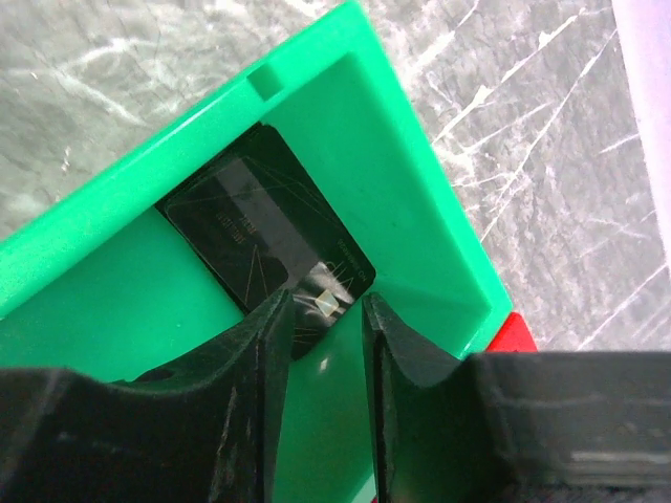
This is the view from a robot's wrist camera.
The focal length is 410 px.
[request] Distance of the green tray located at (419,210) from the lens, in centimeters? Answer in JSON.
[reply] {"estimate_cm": 13.5}
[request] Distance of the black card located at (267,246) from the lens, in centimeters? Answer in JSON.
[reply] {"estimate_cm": 16.9}
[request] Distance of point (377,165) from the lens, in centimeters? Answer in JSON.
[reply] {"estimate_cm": 13.4}
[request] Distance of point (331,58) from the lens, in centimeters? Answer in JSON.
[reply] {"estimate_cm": 10.3}
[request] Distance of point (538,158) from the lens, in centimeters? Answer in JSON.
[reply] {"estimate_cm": 28.3}
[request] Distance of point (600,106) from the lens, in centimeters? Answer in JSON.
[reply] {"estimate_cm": 31.7}
